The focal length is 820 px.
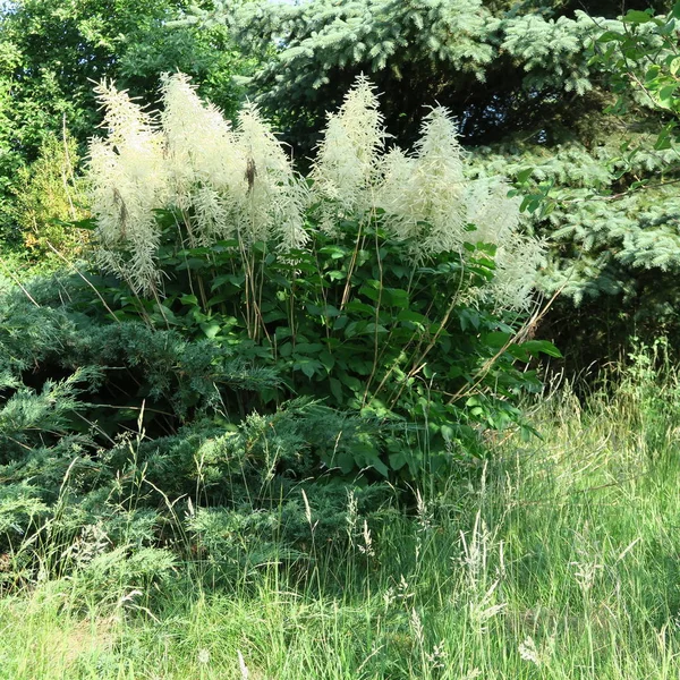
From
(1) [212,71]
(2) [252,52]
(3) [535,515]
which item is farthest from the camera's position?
(1) [212,71]

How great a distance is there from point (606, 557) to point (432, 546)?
28.5 inches

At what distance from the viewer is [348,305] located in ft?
12.4

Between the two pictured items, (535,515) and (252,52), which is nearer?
(535,515)

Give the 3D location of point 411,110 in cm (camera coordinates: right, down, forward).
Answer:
(72, -230, 822)

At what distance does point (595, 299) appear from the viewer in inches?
280

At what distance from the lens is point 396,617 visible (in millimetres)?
2631

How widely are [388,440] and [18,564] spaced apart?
1.58m

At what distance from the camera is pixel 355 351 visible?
4.00m

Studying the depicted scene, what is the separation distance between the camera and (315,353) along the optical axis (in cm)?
388

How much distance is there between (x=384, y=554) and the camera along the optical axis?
3.46 metres

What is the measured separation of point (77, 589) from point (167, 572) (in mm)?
326

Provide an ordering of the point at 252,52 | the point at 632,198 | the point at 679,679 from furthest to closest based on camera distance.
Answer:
1. the point at 252,52
2. the point at 632,198
3. the point at 679,679

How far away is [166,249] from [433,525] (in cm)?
180

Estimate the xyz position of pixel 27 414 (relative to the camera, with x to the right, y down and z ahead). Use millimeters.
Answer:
(-1142, 272, 3004)

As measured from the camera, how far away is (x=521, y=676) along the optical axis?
7.46 feet

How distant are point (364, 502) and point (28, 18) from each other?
1704 cm

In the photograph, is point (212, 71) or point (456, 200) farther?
point (212, 71)

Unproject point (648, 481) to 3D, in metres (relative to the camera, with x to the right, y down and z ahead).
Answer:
(1.74, 0.80, 4.63)

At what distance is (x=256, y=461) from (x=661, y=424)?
11.0 ft

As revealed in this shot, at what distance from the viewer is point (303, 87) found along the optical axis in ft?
24.9

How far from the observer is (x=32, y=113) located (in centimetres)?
1608

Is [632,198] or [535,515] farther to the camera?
[632,198]
